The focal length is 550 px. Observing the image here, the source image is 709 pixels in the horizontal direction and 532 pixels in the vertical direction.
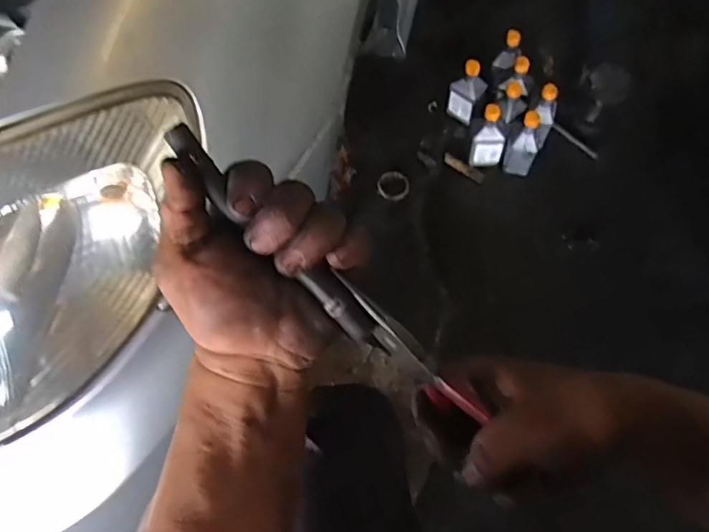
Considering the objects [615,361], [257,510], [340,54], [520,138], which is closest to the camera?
[257,510]

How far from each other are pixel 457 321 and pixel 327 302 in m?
1.27

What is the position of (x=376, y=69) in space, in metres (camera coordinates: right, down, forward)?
(0.068, -0.589, 1.631)

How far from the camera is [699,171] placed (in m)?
1.60

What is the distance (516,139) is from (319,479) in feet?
4.15

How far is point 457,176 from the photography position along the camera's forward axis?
170.4 cm

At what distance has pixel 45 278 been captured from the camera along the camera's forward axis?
47.3 cm

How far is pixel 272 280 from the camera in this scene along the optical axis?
0.30 meters

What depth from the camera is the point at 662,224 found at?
5.288ft

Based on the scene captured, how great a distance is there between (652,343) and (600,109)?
739 mm

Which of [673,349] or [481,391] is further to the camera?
[673,349]

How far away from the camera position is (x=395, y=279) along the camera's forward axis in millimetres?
1596

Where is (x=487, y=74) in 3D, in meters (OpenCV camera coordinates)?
(0.448, -0.643, 1.810)

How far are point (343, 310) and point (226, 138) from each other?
0.36m

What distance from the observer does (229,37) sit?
1.862 ft

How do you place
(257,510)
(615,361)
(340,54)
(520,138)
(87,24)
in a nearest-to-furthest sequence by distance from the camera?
(257,510)
(87,24)
(340,54)
(520,138)
(615,361)

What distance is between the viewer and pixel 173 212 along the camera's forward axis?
0.29m

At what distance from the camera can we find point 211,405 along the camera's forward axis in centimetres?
29.5

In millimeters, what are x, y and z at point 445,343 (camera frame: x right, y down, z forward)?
(248, 209, 1472)

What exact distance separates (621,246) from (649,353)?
347 mm

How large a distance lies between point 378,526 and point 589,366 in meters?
1.45

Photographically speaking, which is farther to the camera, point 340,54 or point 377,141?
point 377,141

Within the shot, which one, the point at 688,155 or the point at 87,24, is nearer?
the point at 87,24
